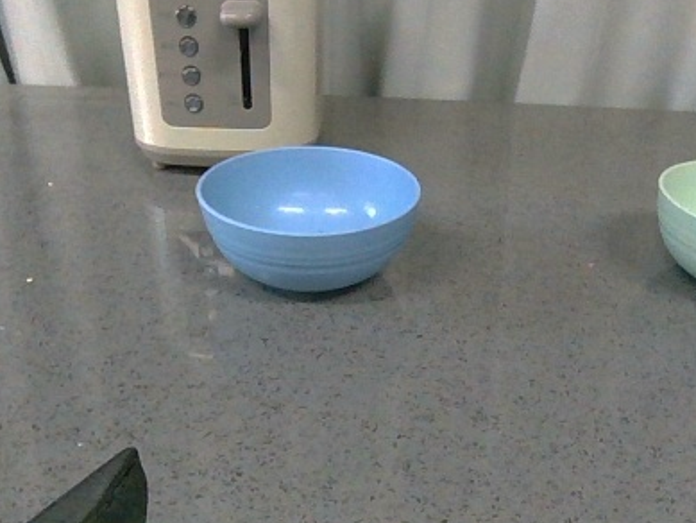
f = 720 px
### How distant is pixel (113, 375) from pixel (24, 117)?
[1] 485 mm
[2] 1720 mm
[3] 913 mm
[1] 485 mm

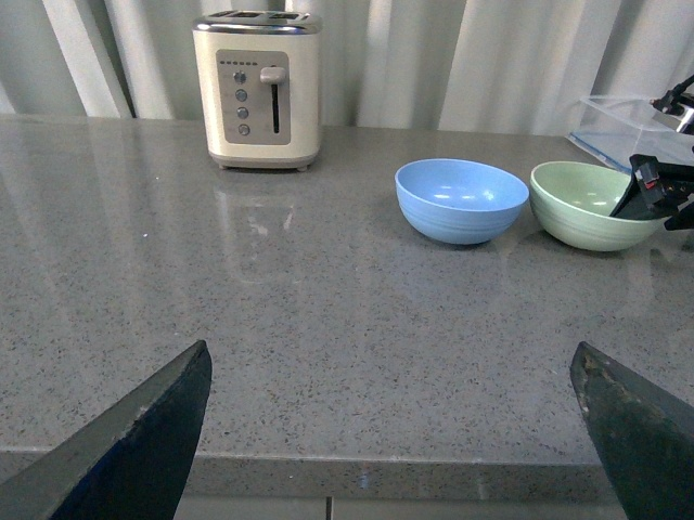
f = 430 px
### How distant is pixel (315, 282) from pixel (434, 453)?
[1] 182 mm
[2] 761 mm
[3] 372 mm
[1] 182 mm

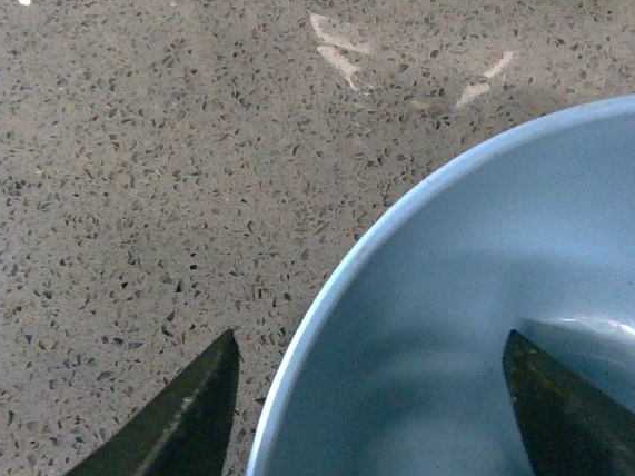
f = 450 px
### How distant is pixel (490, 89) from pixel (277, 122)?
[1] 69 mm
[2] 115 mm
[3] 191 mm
[1] 69 mm

